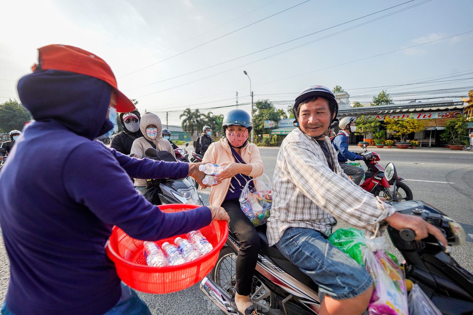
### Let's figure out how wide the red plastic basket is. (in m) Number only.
0.43

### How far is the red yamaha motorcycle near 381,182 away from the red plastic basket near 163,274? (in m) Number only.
3.50

